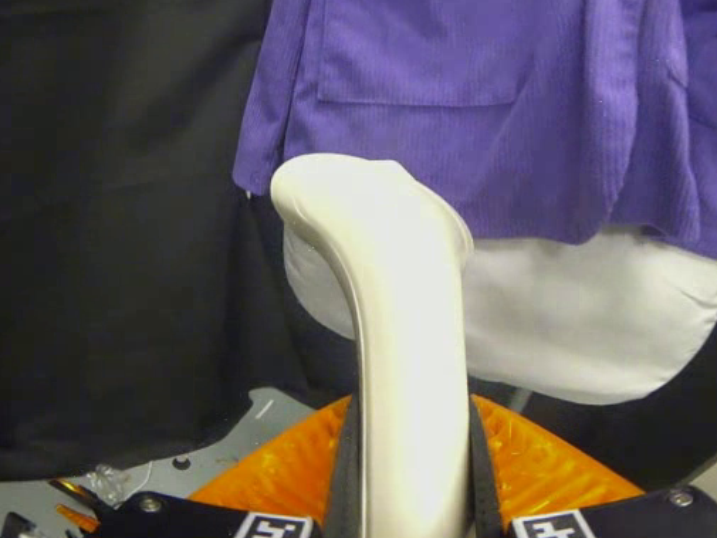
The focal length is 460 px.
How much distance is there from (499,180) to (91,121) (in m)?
0.642

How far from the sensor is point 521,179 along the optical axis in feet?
0.795

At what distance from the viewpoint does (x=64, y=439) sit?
0.778 metres

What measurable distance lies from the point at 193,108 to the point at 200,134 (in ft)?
0.177

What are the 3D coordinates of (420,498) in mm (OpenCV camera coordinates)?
(13, 68, 104)

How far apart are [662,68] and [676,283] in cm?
14.9

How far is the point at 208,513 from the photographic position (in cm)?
7.7

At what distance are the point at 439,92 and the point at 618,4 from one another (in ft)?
0.391

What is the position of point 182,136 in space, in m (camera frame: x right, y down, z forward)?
(-0.306, -0.245, 0.725)

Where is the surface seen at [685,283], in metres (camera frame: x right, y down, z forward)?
(0.198, 0.018, 0.236)

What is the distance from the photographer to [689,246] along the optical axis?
225 millimetres

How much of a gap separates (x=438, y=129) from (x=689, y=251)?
176mm

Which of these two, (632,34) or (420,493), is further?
(632,34)

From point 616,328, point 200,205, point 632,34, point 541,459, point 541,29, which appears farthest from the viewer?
point 200,205

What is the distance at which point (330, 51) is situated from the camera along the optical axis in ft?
0.873

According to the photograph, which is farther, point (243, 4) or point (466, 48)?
point (243, 4)

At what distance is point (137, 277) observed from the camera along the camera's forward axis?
782 millimetres

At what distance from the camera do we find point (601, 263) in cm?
25.1

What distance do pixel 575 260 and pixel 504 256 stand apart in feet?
0.144

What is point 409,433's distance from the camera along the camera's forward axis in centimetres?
11.6

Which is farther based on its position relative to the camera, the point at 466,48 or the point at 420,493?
the point at 466,48

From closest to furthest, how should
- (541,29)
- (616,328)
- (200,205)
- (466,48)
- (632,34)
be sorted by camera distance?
1. (632,34)
2. (541,29)
3. (466,48)
4. (616,328)
5. (200,205)

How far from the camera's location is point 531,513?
0.273ft
